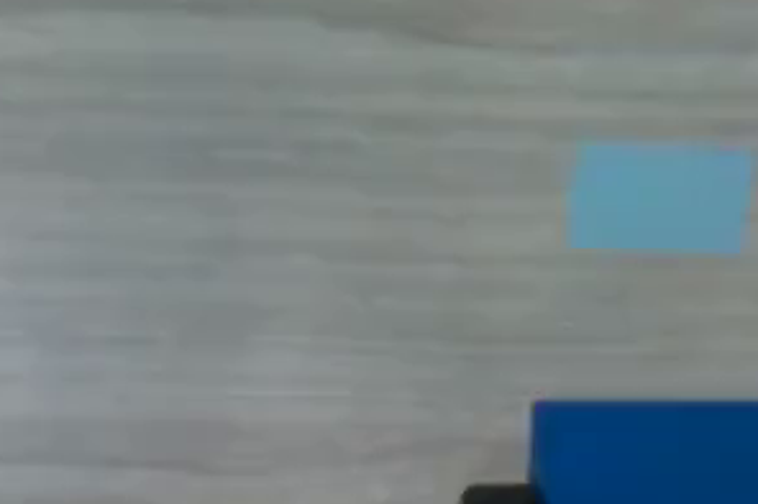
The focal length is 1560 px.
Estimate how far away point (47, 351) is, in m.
0.253
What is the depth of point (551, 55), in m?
0.230
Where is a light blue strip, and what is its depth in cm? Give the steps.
Position in the image: (672, 198)
Edge pixels: (572, 192), (748, 203)
Size in pixels = sqrt((748 - 572)^2 + (203 - 192)^2) = 176 px
True size ≈ 2.7 cm
Distance from the camera = focal length * true size / size in pixels = 1560 * 2.7 / 176 = 23.9 cm
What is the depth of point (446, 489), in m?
0.267
